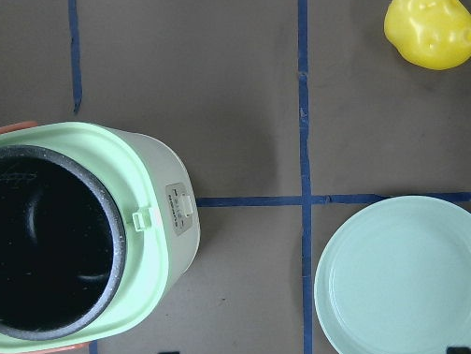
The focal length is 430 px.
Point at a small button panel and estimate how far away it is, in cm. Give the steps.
Pixel: (178, 211)
Endpoints: (177, 183), (187, 230)
Span in the image = sqrt((187 - 177)^2 + (230 - 183)^2) = 48 px
True span: about 4.4 cm
Depth = focal length * true span / span in the image = 430 * 4.4 / 48 = 39.4 cm
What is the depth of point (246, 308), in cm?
48.8
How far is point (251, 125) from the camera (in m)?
0.465
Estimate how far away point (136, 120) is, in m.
0.470
